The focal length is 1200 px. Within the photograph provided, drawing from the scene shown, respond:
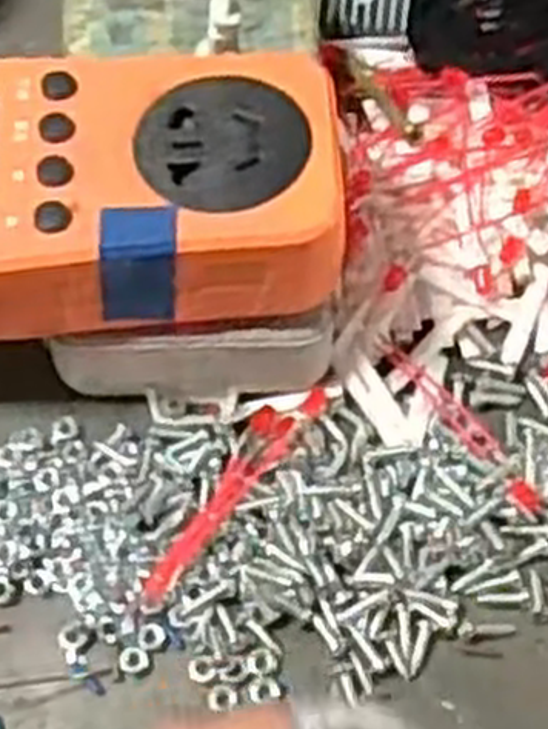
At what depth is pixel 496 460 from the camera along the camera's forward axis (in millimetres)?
318

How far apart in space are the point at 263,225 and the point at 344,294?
2.40 inches

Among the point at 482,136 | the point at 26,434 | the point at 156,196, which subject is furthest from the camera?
the point at 482,136

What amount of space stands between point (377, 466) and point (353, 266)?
2.39 inches

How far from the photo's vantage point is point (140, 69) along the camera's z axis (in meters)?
0.309

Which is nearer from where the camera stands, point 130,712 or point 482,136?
point 130,712

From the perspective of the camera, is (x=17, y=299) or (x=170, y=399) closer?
(x=17, y=299)

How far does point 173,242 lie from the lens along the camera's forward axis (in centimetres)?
28.3

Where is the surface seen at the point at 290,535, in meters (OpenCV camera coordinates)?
(0.004, 0.044, 0.304)

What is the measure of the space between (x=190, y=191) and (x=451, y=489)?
10.1 cm

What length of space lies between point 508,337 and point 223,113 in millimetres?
104

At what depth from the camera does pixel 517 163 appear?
1.179 ft

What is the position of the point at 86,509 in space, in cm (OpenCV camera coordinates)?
(-4.9, 3.8, 31.0)

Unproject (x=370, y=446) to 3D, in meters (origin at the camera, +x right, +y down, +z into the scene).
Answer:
(0.025, 0.022, 0.320)

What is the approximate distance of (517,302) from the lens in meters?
0.347

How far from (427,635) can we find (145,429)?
9.3 cm

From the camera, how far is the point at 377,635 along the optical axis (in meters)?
0.295

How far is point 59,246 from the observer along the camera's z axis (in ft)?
0.925

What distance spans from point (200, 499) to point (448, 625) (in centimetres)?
7.1

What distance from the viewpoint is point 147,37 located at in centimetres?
36.7

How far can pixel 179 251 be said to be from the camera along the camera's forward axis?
0.926ft

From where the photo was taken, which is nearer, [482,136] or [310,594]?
[310,594]

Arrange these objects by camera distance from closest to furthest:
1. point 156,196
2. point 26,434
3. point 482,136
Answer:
point 156,196 → point 26,434 → point 482,136
